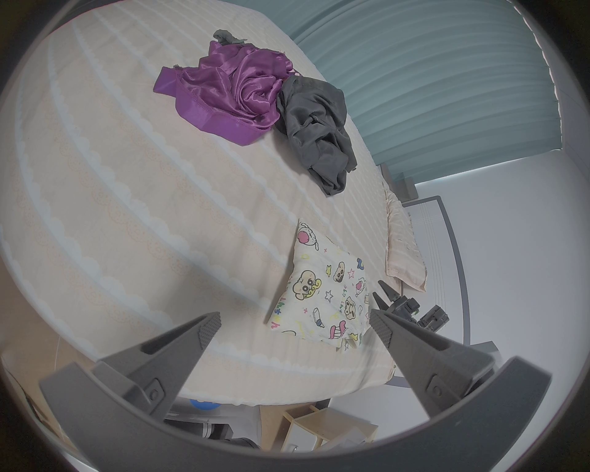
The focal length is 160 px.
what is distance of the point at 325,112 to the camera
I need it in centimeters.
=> 29.7 centimeters
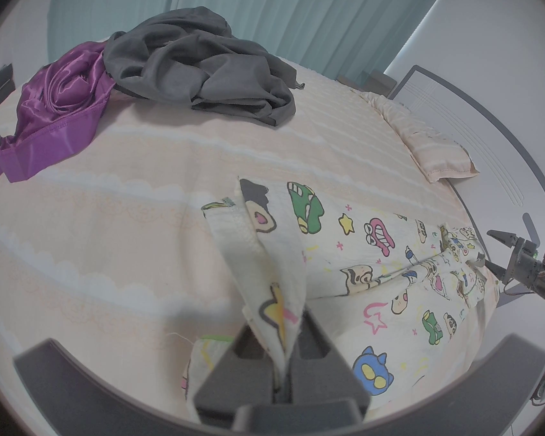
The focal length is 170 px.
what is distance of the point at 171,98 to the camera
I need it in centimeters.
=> 12.4 centimeters
